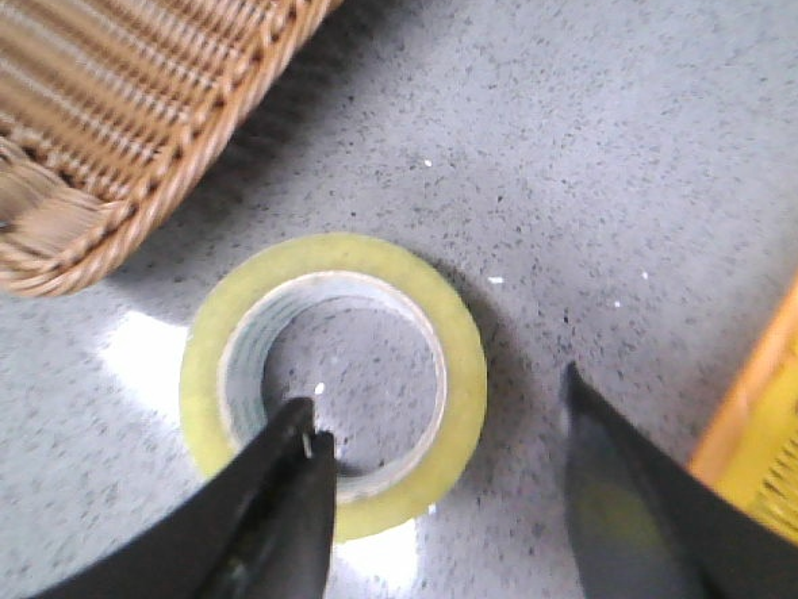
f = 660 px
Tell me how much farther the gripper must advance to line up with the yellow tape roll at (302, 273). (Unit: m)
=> 0.129
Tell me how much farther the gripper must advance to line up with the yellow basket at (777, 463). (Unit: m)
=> 0.127
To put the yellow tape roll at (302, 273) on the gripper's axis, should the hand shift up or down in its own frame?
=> down
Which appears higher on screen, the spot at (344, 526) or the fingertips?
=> the fingertips
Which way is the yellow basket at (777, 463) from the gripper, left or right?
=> right
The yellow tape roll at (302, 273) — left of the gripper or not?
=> yep
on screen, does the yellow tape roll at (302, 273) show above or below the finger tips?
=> above
